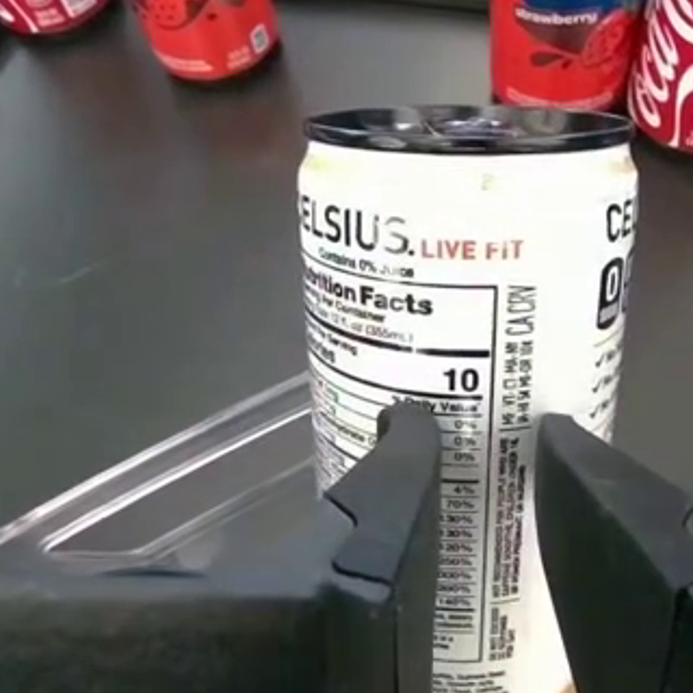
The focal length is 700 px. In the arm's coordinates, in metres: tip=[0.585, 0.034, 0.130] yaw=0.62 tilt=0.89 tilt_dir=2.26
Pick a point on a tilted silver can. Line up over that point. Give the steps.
Tilted silver can: pixel (468, 302)
Spot straight below the gripper: (488, 450)
Gap right in the image: about -0.002 m
Gap up in the image: about 0.013 m
Image right, in the arm's axes = (cos(yaw), sin(yaw)) = (cos(0.62), sin(0.62)) = (0.814, 0.581)
Image up, in the arm's axes = (-sin(yaw), cos(yaw)) = (-0.581, 0.814)
Move = gap right * image right + gap up * image up = -0.002 * (0.814, 0.581) + 0.013 * (-0.581, 0.814) = (-0.009, 0.009) m
New position = tip + move = (0.585, 0.034) + (-0.009, 0.009) = (0.576, 0.043) m
Length of the move = sqrt((-0.009)^2 + 0.009^2) = 0.013 m
Lined up before moving (within 0.02 m)? 0.013 < 0.02, so yes
